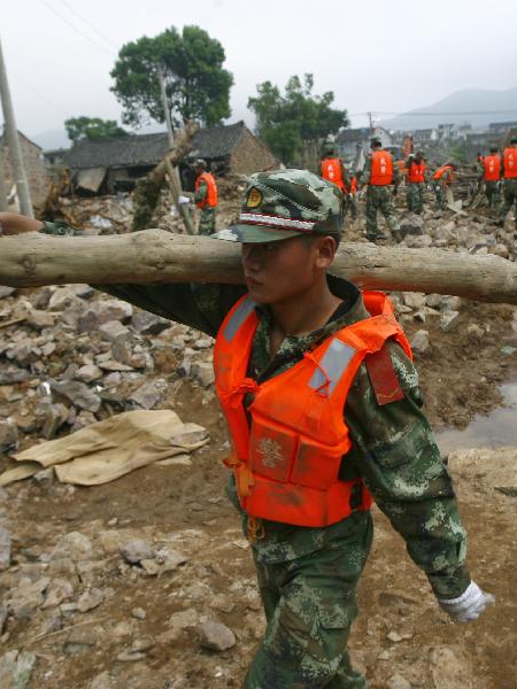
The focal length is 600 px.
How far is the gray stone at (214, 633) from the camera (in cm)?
257.0
